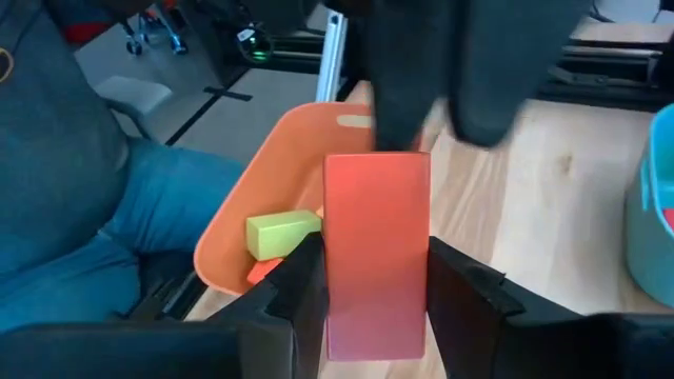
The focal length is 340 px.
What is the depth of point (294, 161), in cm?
35.4
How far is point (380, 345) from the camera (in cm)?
9.8
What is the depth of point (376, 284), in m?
0.10
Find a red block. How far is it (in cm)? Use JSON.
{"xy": [376, 253], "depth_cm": 9.4}
